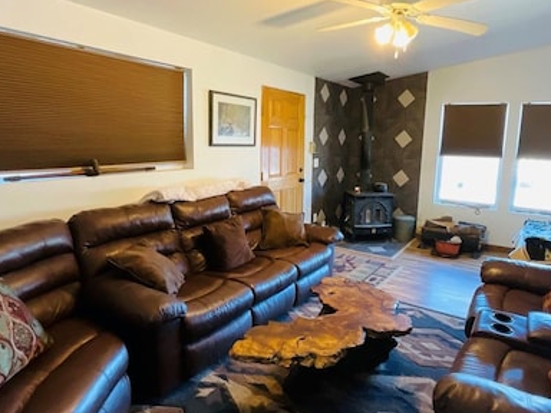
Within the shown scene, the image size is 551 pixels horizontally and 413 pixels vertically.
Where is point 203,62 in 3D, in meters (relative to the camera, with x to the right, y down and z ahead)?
(-0.68, -1.43, 3.65)

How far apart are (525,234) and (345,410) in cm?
275

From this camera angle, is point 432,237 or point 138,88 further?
point 432,237

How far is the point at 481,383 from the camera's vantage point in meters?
1.30

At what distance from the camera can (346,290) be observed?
100 inches

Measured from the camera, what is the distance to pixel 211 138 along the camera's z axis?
12.7 feet

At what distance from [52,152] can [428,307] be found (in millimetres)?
3307

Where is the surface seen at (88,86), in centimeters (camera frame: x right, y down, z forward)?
(-140, -93, 295)

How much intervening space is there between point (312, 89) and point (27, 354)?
441 centimetres

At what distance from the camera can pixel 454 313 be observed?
124 inches

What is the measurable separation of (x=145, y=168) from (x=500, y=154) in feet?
14.8

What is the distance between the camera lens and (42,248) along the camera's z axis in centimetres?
228

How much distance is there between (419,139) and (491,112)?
1.05 metres

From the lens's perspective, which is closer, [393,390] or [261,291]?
[393,390]

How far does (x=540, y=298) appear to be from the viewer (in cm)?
238

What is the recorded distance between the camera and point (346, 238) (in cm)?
555

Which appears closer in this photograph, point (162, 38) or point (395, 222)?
point (162, 38)

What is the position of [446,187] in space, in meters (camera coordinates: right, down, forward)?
(2.66, -0.31, 5.38)

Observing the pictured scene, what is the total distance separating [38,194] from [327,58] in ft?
10.8

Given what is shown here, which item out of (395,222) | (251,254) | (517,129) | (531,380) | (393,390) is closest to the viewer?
(531,380)

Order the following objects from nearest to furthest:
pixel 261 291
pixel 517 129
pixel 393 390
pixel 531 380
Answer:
pixel 531 380, pixel 393 390, pixel 261 291, pixel 517 129

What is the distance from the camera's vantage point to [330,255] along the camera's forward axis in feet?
11.7

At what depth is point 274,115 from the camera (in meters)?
4.64
